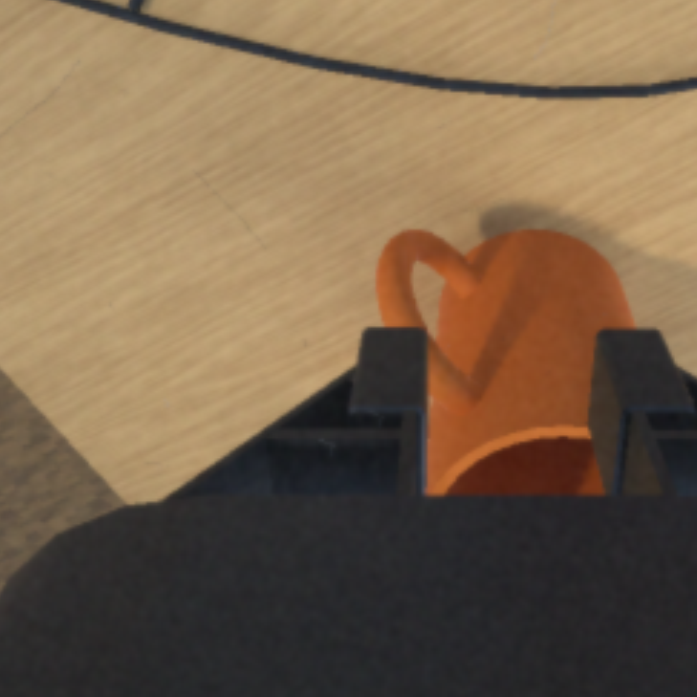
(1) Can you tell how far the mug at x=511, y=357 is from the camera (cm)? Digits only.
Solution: 20.6
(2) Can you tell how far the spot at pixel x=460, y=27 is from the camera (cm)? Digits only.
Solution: 22.5
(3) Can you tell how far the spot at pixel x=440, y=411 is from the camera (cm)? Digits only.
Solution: 21.7
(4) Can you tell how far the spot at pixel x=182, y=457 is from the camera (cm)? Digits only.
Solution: 34.5
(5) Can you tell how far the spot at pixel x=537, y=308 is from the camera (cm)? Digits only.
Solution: 22.1
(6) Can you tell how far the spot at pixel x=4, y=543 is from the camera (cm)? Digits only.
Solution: 170.0
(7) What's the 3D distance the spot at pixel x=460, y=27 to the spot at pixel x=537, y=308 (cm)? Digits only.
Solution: 9.1
